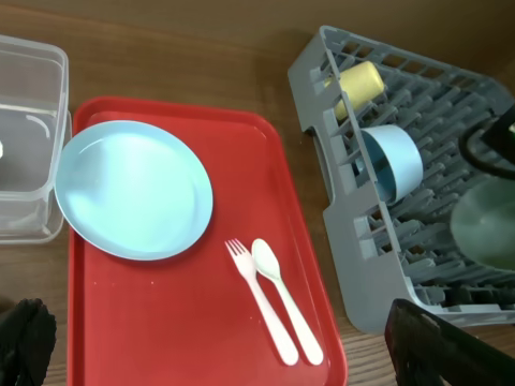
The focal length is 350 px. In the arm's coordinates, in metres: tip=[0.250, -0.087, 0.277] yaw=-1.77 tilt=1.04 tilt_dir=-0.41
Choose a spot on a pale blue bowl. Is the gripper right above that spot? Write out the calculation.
Pale blue bowl: at (392, 161)
Going straight down, the gripper lands at: (116, 378)
Offset right in the image ≈ 0.289 m
Offset up in the image ≈ 0.244 m
Image right, in the arm's axes = (cos(yaw), sin(yaw)) = (cos(-1.77), sin(-1.77)) = (-0.198, -0.980)
Image up, in the arm's axes = (-sin(yaw), cos(yaw)) = (0.980, -0.198)
Move = offset right × image right + offset up × image up = 0.289 × (-0.198, -0.980) + 0.244 × (0.980, -0.198) = (0.182, -0.332) m
New position = tip + move = (0.250, -0.087) + (0.182, -0.332) = (0.432, -0.419) m
Length of the move = √(0.182² + (-0.332)²) = 0.379 m
Lined up (within 0.02 m)? 0.379 ≥ 0.02, so no
